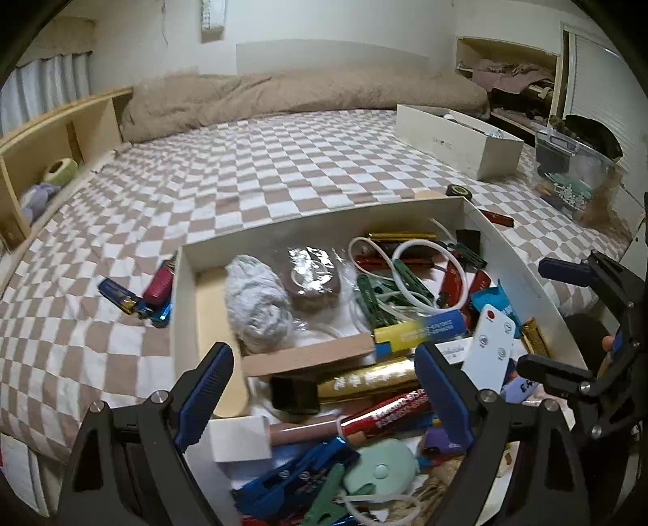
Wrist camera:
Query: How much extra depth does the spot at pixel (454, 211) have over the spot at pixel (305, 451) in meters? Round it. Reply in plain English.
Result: About 0.13 meters.
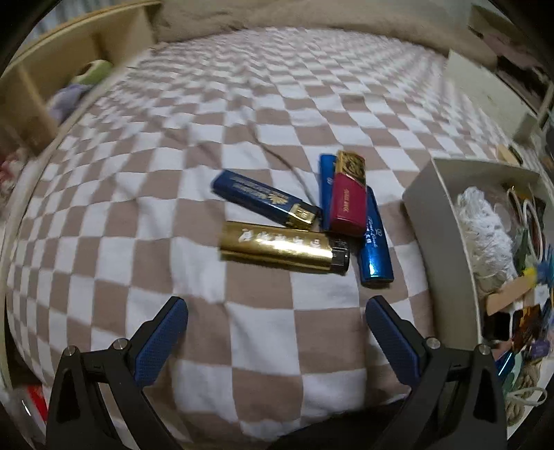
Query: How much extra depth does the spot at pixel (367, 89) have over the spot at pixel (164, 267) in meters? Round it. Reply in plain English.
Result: About 0.13 meters.
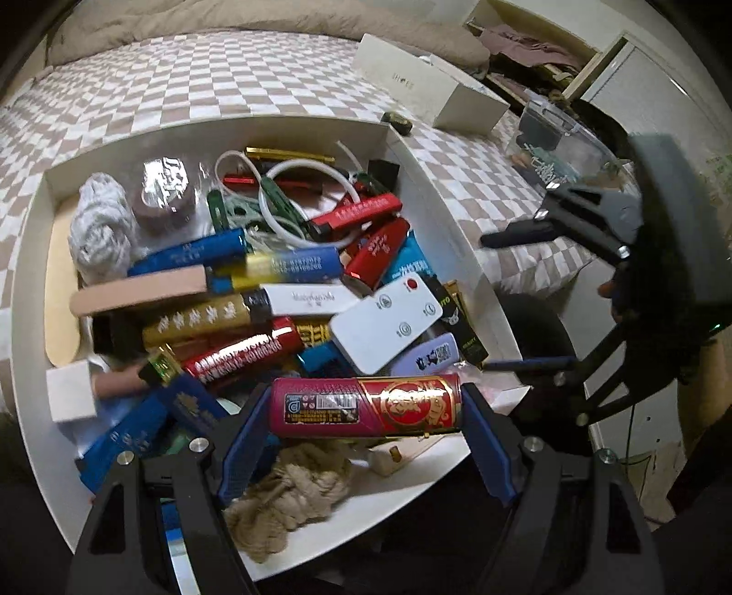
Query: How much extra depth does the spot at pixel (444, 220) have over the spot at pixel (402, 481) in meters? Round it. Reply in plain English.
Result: About 0.07 meters.
